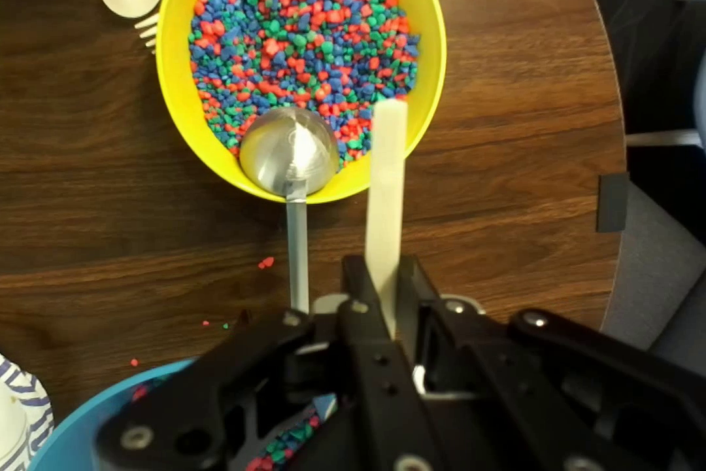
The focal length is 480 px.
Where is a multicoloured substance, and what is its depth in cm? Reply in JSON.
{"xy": [321, 54], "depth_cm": 32.3}
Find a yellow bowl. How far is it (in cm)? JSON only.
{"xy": [350, 182], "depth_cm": 31.2}
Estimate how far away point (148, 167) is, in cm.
34.9
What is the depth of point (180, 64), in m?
0.295
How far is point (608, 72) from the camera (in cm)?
38.6
